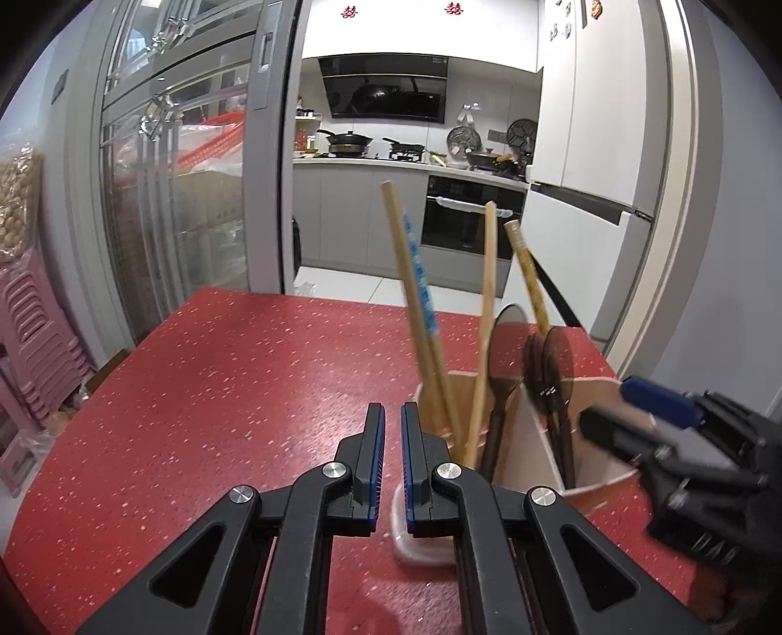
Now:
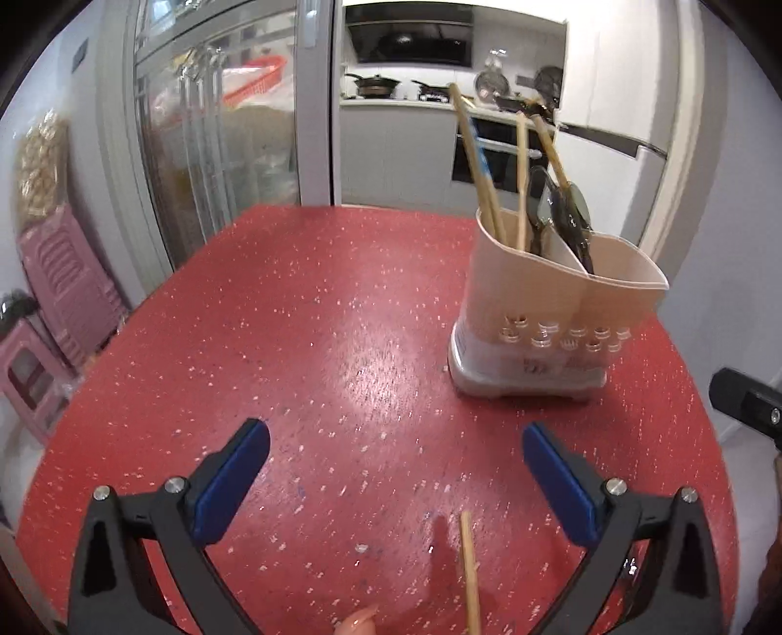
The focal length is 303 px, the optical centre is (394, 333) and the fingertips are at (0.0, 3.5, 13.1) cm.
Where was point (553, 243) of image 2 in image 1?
[520, 408]
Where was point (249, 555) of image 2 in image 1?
out of view
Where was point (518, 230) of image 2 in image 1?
[474, 400]
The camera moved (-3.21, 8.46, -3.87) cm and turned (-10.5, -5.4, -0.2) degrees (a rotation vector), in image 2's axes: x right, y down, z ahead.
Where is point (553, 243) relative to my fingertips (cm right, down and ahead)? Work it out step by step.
In image 1: (520, 408)
Lens distortion: too large to triangulate
Depth by eye: about 19.6 cm
Right of the camera: about 11.8 cm
Down from the camera: about -6.8 cm
Offset = (right, down, depth) - fingertips = (11.8, -6.8, 19.6) - (0.0, 3.5, 13.1) = (11.8, -10.3, 6.5) cm
Would the fingertips close on that exact spot? no
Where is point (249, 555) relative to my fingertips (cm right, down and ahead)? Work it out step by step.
In image 1: out of view, so can't triangulate
Depth by eye: about 13.7 cm
Right of the camera: about -9.2 cm
Down from the camera: about 14.1 cm
Offset = (right, down, depth) - fingertips = (-9.2, 14.1, 13.7) - (0.0, 3.5, 13.1) = (-9.2, 10.6, 0.6) cm
Would the fingertips close on that exact spot? no
